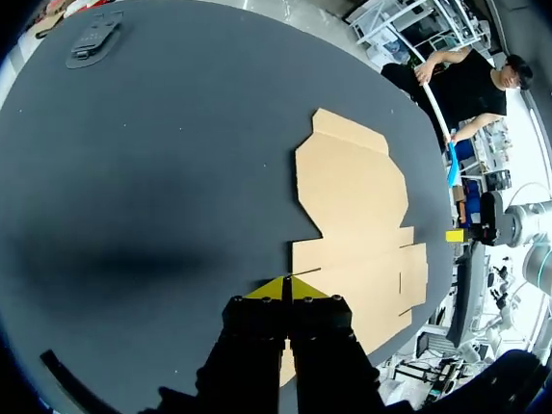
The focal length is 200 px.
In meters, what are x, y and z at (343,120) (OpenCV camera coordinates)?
(0.105, -0.136, 0.288)

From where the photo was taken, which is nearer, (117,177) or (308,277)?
(117,177)

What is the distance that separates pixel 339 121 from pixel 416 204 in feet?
0.866

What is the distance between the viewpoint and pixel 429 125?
0.542 metres

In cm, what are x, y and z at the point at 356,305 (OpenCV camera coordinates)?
(11.4, 14.3, 25.1)

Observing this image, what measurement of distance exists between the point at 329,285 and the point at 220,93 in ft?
0.869

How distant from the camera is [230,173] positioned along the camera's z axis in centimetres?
19.9

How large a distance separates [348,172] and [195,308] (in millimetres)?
255

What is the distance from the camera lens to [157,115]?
6.65 inches

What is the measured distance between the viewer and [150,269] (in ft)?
0.495

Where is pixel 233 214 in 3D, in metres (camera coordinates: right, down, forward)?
(-0.041, 0.007, 0.195)

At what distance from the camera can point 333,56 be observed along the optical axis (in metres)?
0.322

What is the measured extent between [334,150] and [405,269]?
262 millimetres

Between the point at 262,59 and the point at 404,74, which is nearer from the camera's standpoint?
the point at 262,59

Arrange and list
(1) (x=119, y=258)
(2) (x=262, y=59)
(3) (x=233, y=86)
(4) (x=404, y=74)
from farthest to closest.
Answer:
(4) (x=404, y=74)
(2) (x=262, y=59)
(3) (x=233, y=86)
(1) (x=119, y=258)

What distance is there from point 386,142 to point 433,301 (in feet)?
1.508

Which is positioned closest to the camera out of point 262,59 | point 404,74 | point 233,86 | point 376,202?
point 233,86

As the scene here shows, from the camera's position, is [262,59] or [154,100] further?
[262,59]

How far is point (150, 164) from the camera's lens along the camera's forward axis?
0.163m

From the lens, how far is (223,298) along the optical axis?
0.177m

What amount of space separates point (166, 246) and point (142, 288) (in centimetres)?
4.7

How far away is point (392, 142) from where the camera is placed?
358 millimetres

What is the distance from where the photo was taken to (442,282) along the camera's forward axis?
0.439 metres
